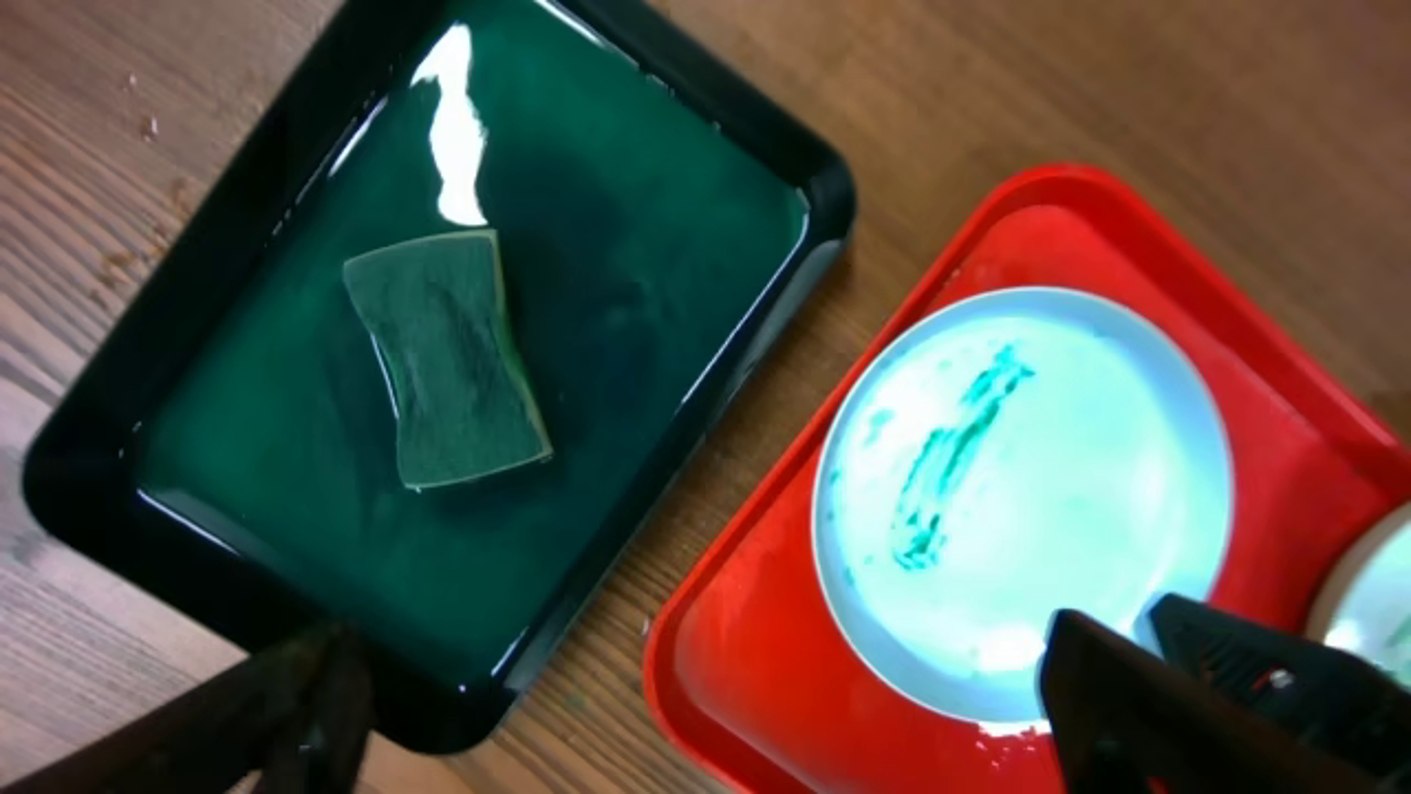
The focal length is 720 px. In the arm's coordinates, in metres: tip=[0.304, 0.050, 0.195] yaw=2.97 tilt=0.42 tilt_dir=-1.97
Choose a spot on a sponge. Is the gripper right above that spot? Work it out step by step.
Sponge: at (428, 283)
Spot straight below the gripper: (655, 457)
Gap right in the picture ≈ -0.083 m
Gap up in the picture ≈ 0.067 m
Picture right, in the arm's axes = (cos(yaw), sin(yaw)) = (cos(2.97), sin(2.97)) = (-0.985, 0.171)
Picture up, in the arm's axes = (-sin(yaw), cos(yaw)) = (-0.171, -0.985)
Move = gap right * picture right + gap up * picture up = -0.083 * (-0.985, 0.171) + 0.067 * (-0.171, -0.985) = (0.070, -0.080) m
New position = tip + move = (0.304, 0.050) + (0.070, -0.080) = (0.374, -0.030) m
Distance to move = sqrt(0.070^2 + (-0.080)^2) = 0.106 m
Lined up (within 0.02 m)? 0.106 >= 0.02, so no
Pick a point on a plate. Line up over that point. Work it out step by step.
Plate: at (1026, 488)
Spot straight below the gripper: (655, 457)
Gap right in the picture ≈ 0.163 m
Gap up in the picture ≈ -0.013 m
Picture right, in the arm's axes = (cos(yaw), sin(yaw)) = (cos(2.97), sin(2.97)) = (-0.985, 0.171)
Picture up, in the arm's axes = (-sin(yaw), cos(yaw)) = (-0.171, -0.985)
Move = gap right * picture right + gap up * picture up = 0.163 * (-0.985, 0.171) + (-0.013) * (-0.171, -0.985) = (-0.158, 0.041) m
New position = tip + move = (0.304, 0.050) + (-0.158, 0.041) = (0.146, 0.091) m
Distance to move = sqrt((-0.158)^2 + 0.041^2) = 0.163 m
Lined up before the move (within 0.02 m)? 0.163 >= 0.02, so no
